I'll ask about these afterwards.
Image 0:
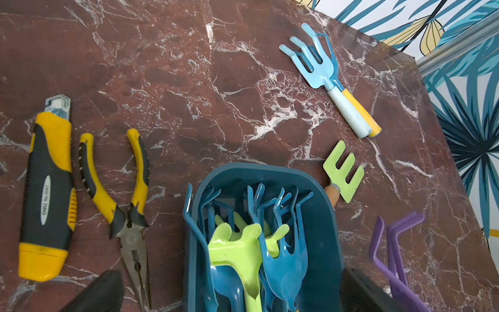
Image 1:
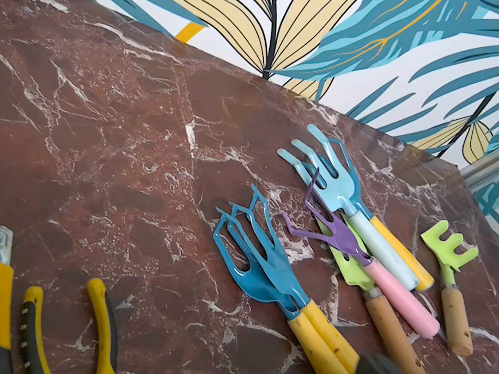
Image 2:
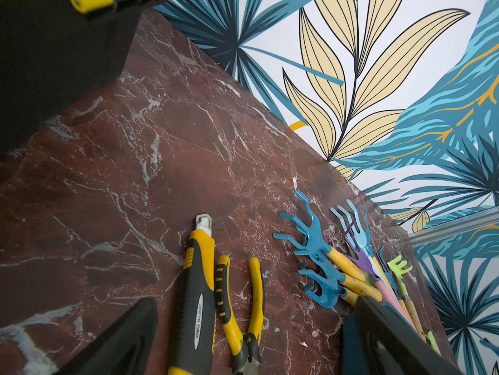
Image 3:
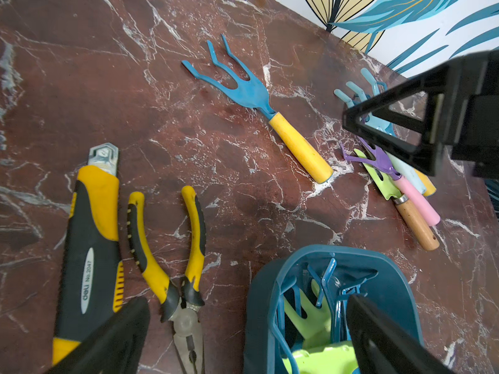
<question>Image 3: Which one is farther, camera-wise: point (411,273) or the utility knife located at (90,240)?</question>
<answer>Point (411,273).</answer>
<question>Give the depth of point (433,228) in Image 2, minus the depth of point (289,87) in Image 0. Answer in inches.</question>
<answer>14.0 in.</answer>
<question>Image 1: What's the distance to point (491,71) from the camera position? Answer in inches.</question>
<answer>26.1 in.</answer>
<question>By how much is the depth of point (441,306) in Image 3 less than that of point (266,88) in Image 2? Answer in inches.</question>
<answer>4.8 in.</answer>
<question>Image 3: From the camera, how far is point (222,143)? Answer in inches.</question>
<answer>9.3 in.</answer>
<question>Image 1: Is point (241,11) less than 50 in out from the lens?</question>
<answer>Yes.</answer>
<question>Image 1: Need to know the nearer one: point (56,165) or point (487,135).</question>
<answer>Point (56,165).</answer>
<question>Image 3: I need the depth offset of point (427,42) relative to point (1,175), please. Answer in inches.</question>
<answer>11.2 in.</answer>
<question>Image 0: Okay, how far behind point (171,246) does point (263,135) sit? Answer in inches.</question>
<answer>4.1 in.</answer>
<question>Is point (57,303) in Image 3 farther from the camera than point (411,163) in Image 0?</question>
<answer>No.</answer>
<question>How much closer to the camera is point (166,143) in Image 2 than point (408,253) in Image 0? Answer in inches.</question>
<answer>6.2 in.</answer>
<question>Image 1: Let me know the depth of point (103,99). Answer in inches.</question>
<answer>14.0 in.</answer>
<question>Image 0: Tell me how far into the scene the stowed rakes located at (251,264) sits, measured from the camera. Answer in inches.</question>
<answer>8.3 in.</answer>
